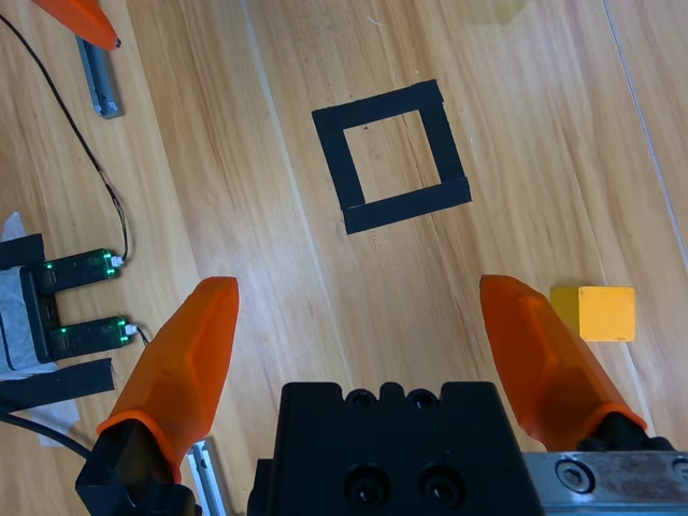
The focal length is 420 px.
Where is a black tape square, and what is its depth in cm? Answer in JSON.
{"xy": [409, 208], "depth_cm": 33.1}
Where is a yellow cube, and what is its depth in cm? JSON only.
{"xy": [607, 312], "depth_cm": 29.1}
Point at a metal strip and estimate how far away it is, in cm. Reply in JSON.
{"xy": [98, 81], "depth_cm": 31.4}
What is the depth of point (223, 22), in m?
0.333
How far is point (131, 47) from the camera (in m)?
0.330
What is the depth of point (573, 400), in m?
0.098
